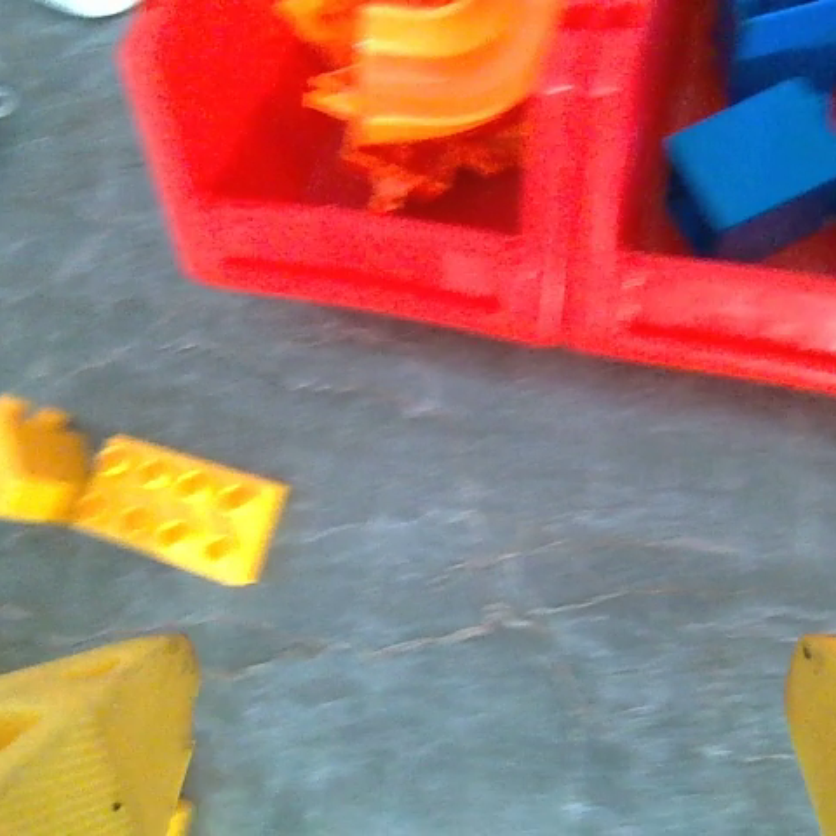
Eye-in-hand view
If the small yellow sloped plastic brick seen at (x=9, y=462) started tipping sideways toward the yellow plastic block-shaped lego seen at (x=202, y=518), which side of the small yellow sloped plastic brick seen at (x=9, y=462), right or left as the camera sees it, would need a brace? right
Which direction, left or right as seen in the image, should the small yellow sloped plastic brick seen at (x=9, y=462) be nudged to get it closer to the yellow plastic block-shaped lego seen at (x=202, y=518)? right
